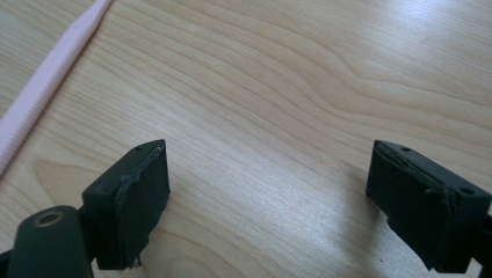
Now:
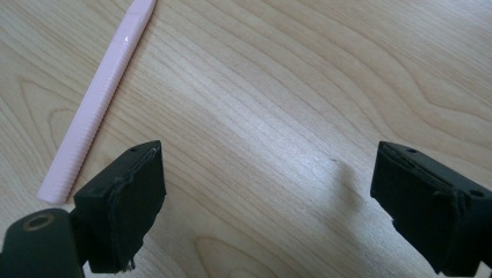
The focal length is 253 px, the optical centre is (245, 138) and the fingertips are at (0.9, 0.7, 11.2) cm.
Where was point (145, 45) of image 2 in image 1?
[88, 55]
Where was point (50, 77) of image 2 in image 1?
out of view
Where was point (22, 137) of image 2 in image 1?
out of view
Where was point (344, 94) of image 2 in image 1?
[280, 77]
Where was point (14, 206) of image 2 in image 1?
out of view
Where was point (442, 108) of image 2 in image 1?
[371, 80]
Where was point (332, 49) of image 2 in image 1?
[266, 43]
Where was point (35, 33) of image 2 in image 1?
out of view
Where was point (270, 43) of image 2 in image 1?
[209, 43]
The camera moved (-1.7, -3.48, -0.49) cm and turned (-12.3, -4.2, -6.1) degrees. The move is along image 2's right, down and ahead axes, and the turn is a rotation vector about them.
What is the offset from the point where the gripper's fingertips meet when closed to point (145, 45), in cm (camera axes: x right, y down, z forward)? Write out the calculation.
Match in image 1: (88, 55)
Lens distortion: small
Without the rotation = (88, 55) rotated by (12.3, 4.2, 6.1) degrees = (111, -23)
Shift in y = -23 - 45 = -68 px
Pixels from centre = -23 - 138 = -161 px
Depth = (focal length · move down - pixels from centre · move ahead) / shift = (253 · (-3.48) - (-161) · (-0.49)) / (-68) = (-880.44 - 78.89) / (-68) = -959.33 / (-68) = 14.1 cm
Right of the camera = (x - centre x) · depth / focal length = (145 - 245) · 14.1 / 253 = -5.6 cm
Down from the camera = (y - centre y) · depth / focal length = (45 - 138) · 14.1 / 253 = -5.2 cm
From the fingertips = (right, down, depth) - fingertips = (-5.6, -5.2, 14.1) - (0.9, 0.7, 11.2) = (-6.5, -5.9, 2.9) cm
Between the fingers? no
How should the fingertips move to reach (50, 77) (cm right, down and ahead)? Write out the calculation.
Match in image 1: out of view, so can't triangulate
Depth ≈ 13.7 cm
Right of the camera ≈ -10.7 cm
Down from the camera ≈ -3.4 cm
From the fingertips = (right, down, depth) - fingertips = (-10.7, -3.4, 13.7) - (0.9, 0.7, 11.2) = (-11.6, -4.1, 2.5) cm
Between the fingers? no
